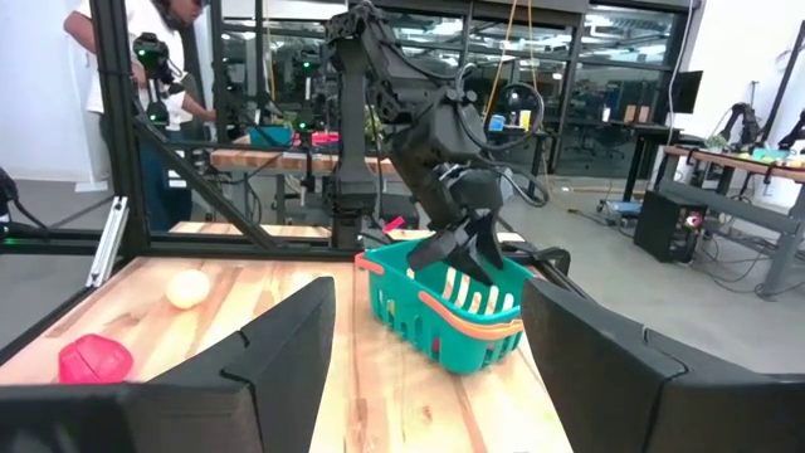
To slide the red ball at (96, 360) toward the centre of the photo, which side of it should I push, left or right?
Left.
Which thirds line would the red ball have to cross the centre of the frame to reach: left or right?
Right.
